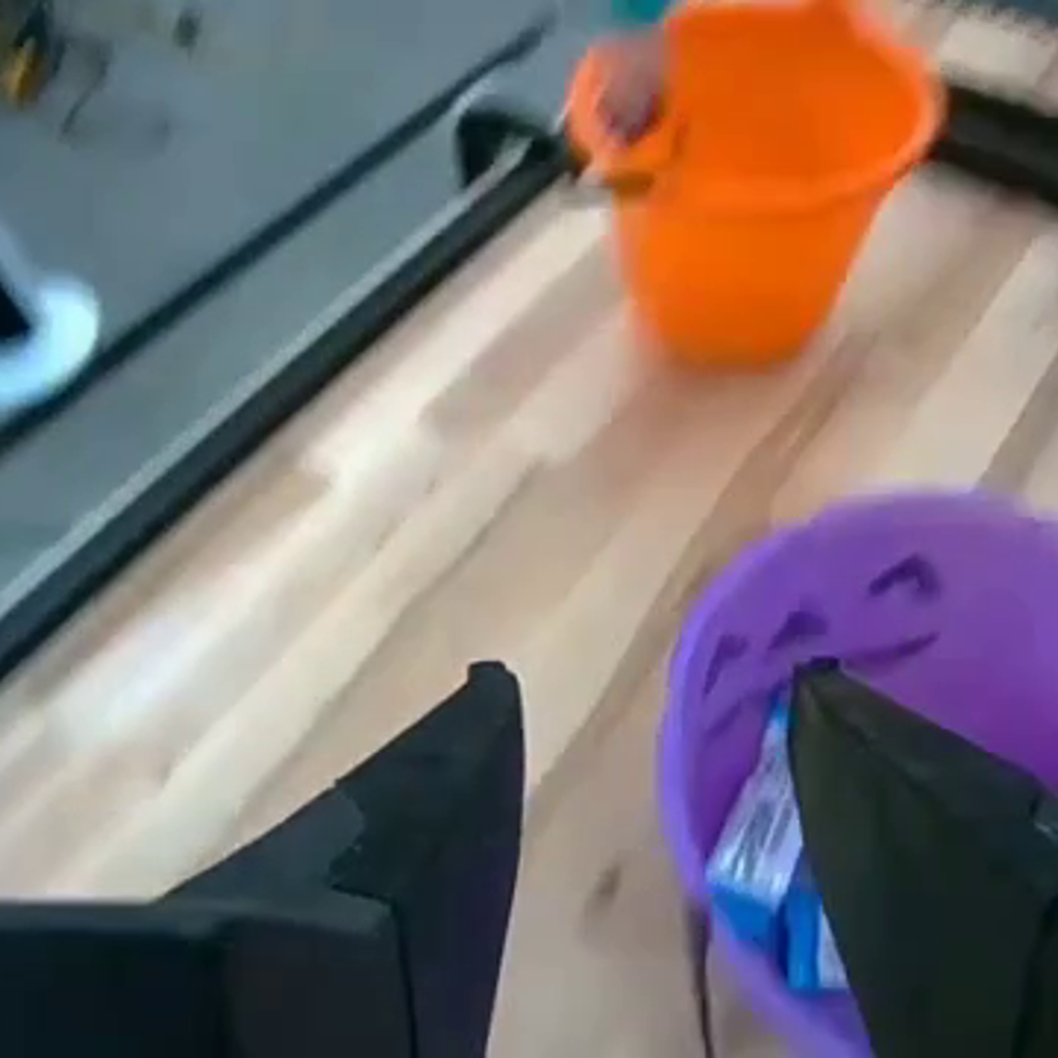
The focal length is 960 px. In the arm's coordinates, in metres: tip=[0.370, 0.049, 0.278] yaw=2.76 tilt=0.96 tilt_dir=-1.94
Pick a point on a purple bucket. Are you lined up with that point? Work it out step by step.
Purple bucket: at (991, 615)
Spot straight below the gripper: (617, 1042)
Gap right in the picture ~ 0.134 m
Gap up in the picture ~ 0.122 m
Picture right, in the arm's axes = (cos(yaw), sin(yaw)) = (cos(2.76), sin(2.76)) = (-0.928, 0.372)
Picture up, in the arm's axes = (-sin(yaw), cos(yaw)) = (-0.372, -0.928)
Move = gap right * picture right + gap up * picture up = 0.134 * (-0.928, 0.372) + 0.122 * (-0.372, -0.928) = (-0.170, -0.063) m
Target = tip + move = (0.370, 0.049) + (-0.170, -0.063) = (0.200, -0.014) m
Length of the move = sqrt((-0.170)**2 + (-0.063)**2) = 0.181 m
Lined up (within 0.02 m)? 0.181 >= 0.02, so no
